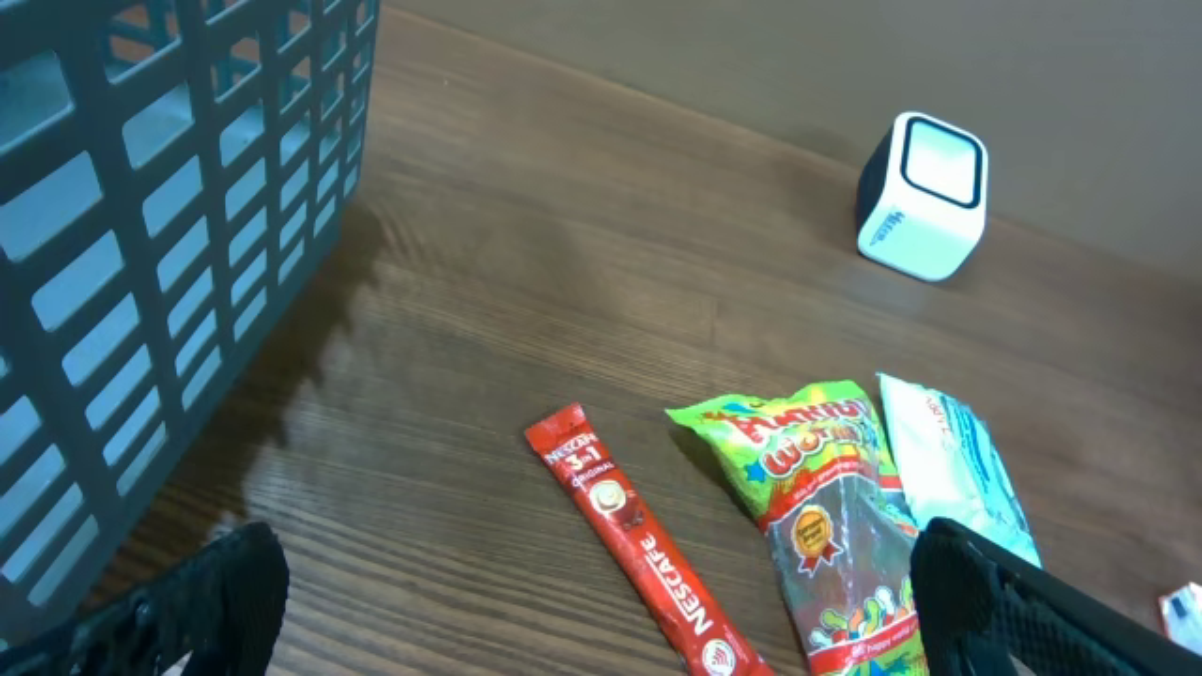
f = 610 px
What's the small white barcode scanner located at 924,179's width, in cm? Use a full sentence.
The small white barcode scanner located at 924,179 has a width of 10.9 centimetres.
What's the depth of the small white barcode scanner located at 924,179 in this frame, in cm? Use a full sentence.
The small white barcode scanner located at 924,179 lies at roughly 49.6 centimetres from the camera.
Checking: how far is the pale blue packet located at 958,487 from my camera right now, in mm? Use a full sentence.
In this image, the depth of the pale blue packet located at 958,487 is roughly 335 millimetres.
